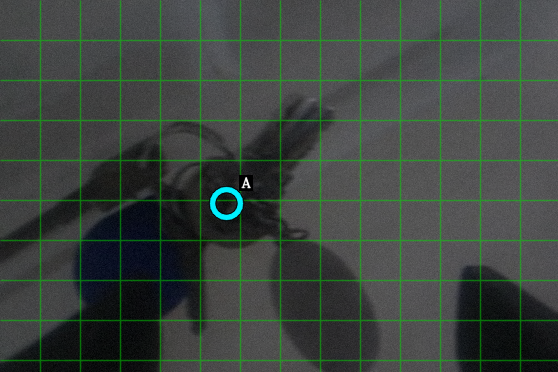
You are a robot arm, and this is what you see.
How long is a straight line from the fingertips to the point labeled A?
5.7 cm.
